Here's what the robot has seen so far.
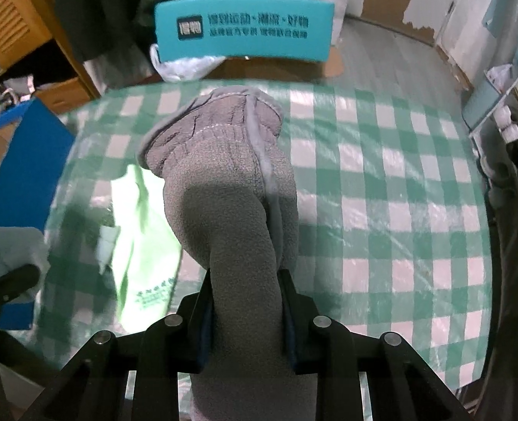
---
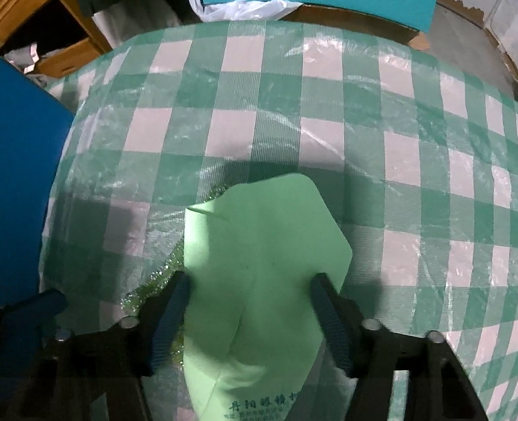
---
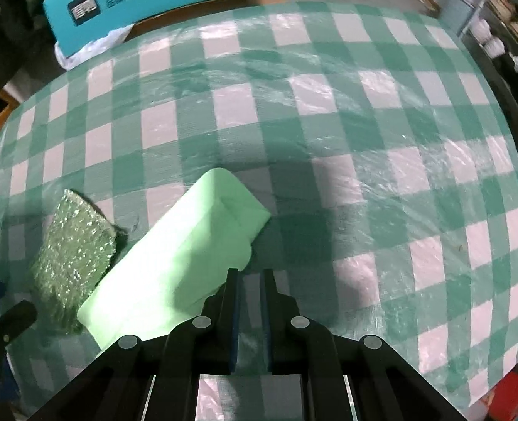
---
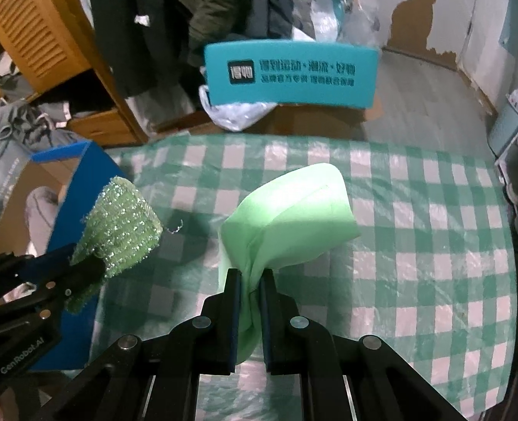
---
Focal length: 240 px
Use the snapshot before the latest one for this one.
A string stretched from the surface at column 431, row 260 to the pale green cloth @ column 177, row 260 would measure 17.9 centimeters.
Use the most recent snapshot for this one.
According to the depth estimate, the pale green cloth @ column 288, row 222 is 13.3 centimeters from the camera.
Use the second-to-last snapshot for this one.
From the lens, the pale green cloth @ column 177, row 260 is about 12.9 centimeters away.
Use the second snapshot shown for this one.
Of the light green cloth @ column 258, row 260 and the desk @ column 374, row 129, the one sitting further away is the desk.
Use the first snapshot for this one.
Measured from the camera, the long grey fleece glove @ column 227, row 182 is 12.1 centimeters away.
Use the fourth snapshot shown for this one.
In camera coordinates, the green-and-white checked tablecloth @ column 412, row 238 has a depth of 26.4 centimeters.
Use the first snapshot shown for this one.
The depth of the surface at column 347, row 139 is 27.4 centimeters.
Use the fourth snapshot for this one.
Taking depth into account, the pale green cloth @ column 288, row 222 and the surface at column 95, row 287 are 14.4 centimeters apart.
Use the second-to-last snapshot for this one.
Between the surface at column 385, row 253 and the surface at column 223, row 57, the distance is 20.0 centimeters.
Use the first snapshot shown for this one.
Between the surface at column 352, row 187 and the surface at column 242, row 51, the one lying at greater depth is the surface at column 242, row 51.
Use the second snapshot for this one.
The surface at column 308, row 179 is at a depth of 14.0 centimeters.
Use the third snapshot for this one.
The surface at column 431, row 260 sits 14.2 centimeters from the camera.
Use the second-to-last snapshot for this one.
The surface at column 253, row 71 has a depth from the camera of 17.0 centimeters.
